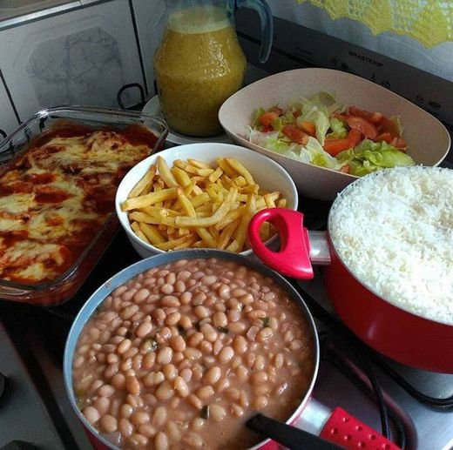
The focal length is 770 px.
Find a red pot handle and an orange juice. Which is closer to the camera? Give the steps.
Red pot handle: pixel (287, 241), depth ≈ 71.8 cm
Orange juice: pixel (198, 69), depth ≈ 93.2 cm
Comparison: 71.8 < 93.2
Answer: red pot handle
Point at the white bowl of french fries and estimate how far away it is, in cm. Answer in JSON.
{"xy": [200, 198], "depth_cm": 82.9}
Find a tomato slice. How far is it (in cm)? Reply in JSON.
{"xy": [342, 143], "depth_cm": 93.2}
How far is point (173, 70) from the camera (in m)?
0.935
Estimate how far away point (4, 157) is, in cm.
97.5
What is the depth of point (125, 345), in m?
0.671
